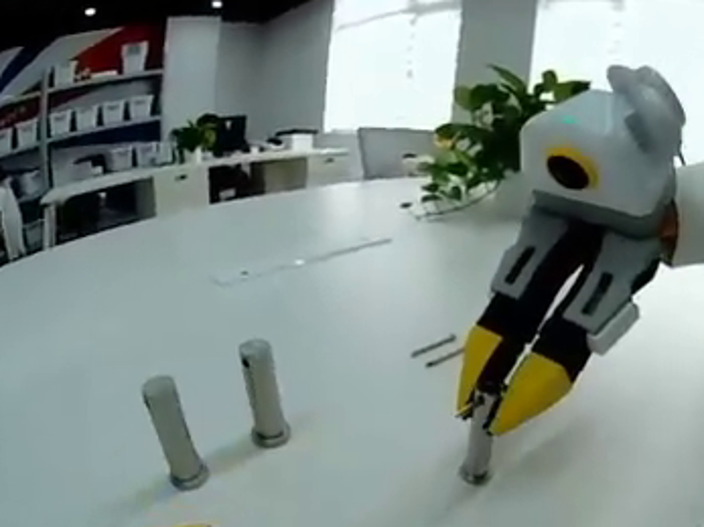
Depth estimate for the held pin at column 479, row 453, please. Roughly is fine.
21 cm.

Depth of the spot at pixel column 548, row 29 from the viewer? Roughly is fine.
232 cm.

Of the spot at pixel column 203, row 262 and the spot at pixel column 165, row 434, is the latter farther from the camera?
No.

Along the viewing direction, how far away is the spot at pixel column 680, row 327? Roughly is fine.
40 cm.

